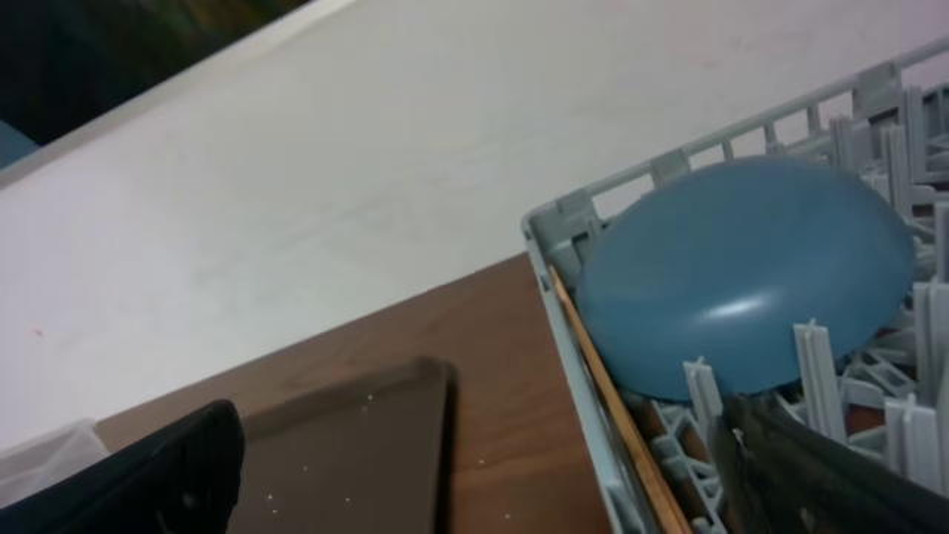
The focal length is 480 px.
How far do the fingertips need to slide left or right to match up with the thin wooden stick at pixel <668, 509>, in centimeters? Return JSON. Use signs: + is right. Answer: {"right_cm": 8}
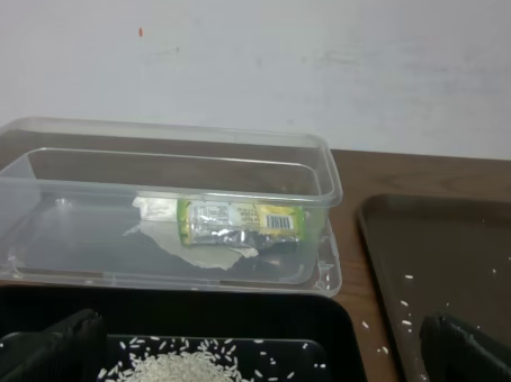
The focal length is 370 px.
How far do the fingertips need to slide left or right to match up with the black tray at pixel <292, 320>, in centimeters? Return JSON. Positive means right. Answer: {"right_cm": 2}
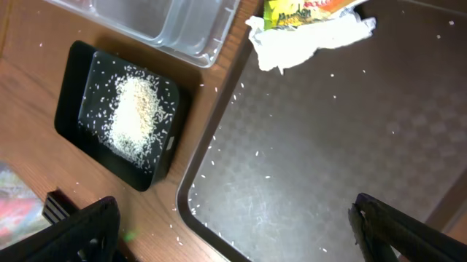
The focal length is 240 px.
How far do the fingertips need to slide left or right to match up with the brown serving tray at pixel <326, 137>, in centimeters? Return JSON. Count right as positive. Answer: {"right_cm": 12}
